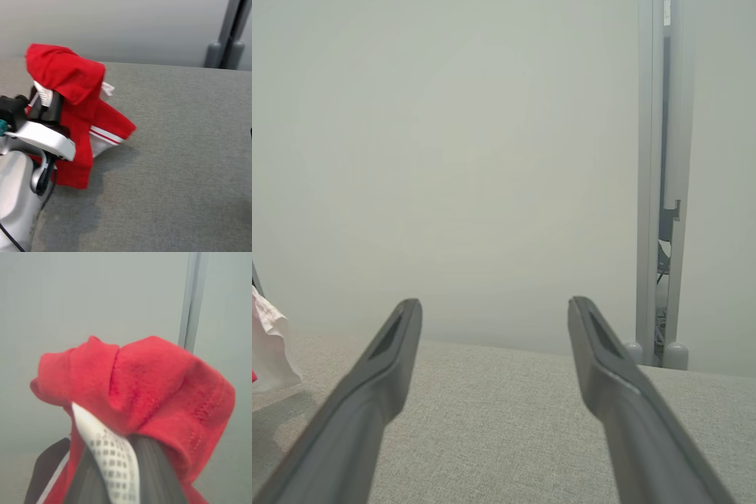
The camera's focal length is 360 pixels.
nearer item, the surface at (268, 268) vs the surface at (549, 338):
The surface at (549, 338).
line length the surface at (388, 274) to the surface at (268, 268):
372 millimeters.
distance from camera to the surface at (388, 274):
803 millimeters.
the surface at (645, 359) depth:
680 millimeters.
the surface at (474, 220) z-depth:
699 millimeters.
camera range to the surface at (729, 315):
622 millimeters.
the surface at (751, 109) distance to camera:
518 millimeters.
